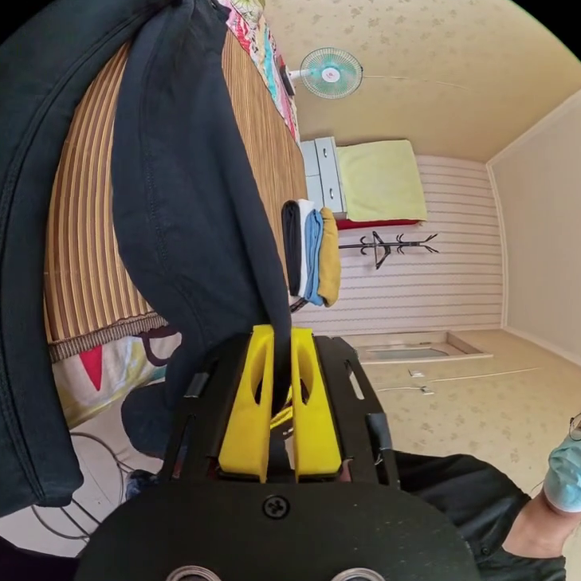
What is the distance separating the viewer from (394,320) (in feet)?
8.351

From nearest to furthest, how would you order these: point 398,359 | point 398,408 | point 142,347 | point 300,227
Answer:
point 142,347
point 300,227
point 398,408
point 398,359

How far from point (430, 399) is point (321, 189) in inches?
81.10

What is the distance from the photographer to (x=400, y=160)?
7.152 ft

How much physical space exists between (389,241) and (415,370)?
5.045 ft

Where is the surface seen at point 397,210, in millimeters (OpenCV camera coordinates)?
(1132, -891, 2231)

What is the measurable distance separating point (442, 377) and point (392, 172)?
2.107 meters

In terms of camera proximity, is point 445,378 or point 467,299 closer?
point 445,378

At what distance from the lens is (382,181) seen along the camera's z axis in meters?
2.229

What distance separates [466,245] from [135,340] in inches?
128.91

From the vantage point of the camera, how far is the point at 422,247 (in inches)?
95.41

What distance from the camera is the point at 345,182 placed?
2.280m

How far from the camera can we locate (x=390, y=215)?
2246 mm

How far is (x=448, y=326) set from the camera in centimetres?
241.9

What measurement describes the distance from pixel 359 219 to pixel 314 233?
1712 millimetres

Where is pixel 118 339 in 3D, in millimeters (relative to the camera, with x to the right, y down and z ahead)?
(-159, 38, 167)

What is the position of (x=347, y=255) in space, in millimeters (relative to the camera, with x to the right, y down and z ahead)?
(656, -421, 2598)

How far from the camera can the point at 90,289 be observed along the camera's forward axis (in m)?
0.142

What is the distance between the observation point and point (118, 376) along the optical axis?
0.167 metres

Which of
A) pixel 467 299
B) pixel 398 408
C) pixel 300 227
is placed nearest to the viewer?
pixel 300 227

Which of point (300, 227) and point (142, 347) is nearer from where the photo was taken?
point (142, 347)

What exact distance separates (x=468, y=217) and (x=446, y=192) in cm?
42.0

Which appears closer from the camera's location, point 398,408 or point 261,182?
point 261,182
